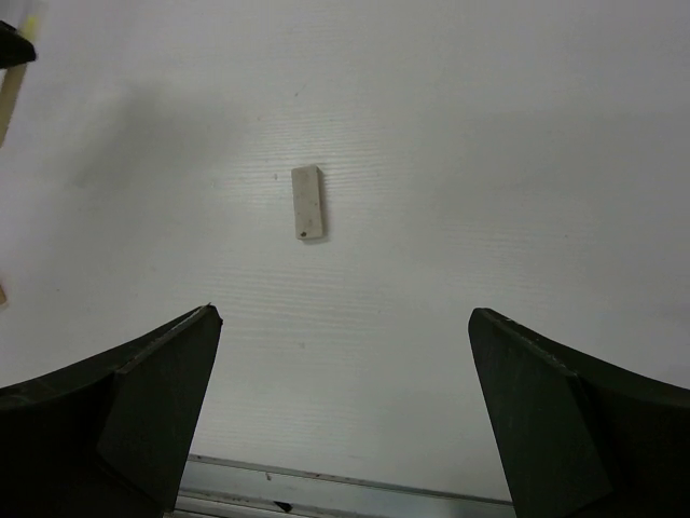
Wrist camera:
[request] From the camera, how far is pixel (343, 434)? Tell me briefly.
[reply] That's 30.5 cm.
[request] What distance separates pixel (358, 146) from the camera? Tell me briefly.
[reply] 32.0 cm or so.
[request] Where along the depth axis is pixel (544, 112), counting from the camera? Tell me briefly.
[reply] The depth is 29.3 cm.
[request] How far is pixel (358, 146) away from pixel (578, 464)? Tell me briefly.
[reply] My estimate is 27.2 cm.
